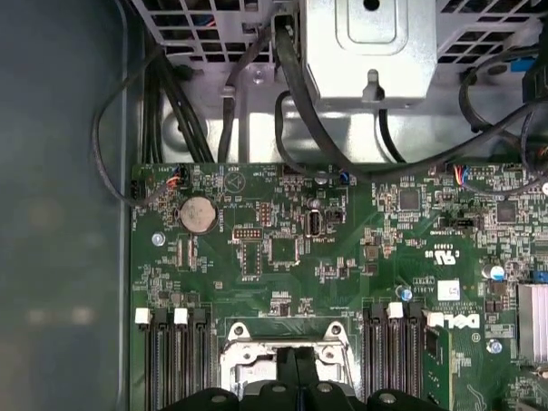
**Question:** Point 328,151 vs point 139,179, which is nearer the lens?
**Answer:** point 328,151

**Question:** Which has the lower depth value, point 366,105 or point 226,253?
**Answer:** point 366,105

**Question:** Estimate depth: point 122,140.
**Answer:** about 20.5 centimetres

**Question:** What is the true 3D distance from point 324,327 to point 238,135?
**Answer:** about 12.9 centimetres

